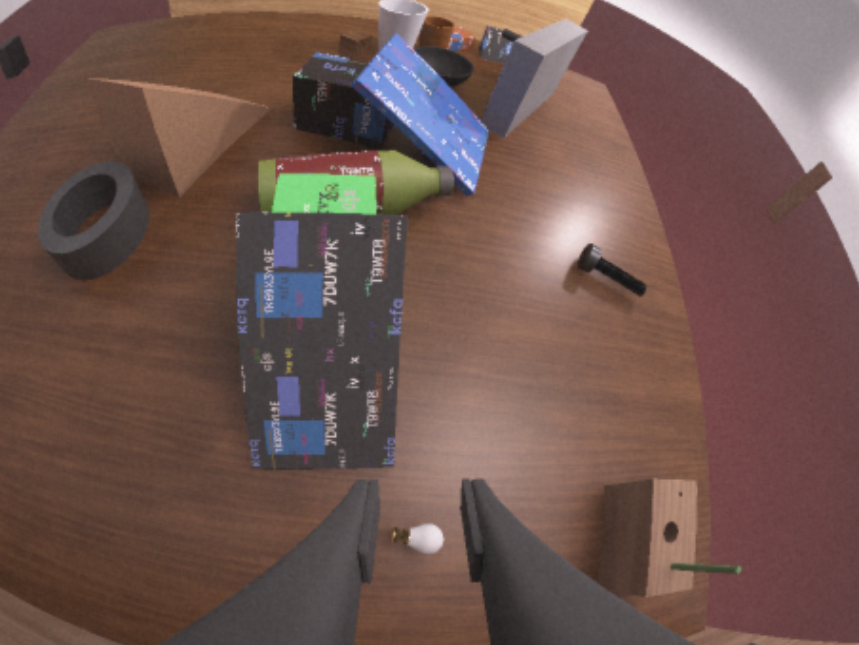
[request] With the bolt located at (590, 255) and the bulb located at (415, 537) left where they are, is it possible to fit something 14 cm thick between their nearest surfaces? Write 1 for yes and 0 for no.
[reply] 1
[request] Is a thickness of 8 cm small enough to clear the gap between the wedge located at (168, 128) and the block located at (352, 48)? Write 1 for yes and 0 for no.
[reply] 1
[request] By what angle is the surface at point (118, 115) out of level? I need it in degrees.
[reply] 90°.
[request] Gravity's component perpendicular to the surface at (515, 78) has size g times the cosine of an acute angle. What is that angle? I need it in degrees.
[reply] 90°.
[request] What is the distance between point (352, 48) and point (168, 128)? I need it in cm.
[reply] 33 cm.
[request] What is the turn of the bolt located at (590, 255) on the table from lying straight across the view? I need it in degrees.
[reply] 22°.
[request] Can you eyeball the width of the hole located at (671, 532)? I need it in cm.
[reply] 2 cm.
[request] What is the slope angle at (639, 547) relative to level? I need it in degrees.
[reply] 90°.
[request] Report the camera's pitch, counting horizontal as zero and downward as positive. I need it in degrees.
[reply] 62°.
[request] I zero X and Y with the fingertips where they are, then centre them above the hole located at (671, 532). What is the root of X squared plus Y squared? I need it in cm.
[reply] 23 cm.
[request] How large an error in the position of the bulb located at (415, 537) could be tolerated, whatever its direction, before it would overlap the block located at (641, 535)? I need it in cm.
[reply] 15 cm.
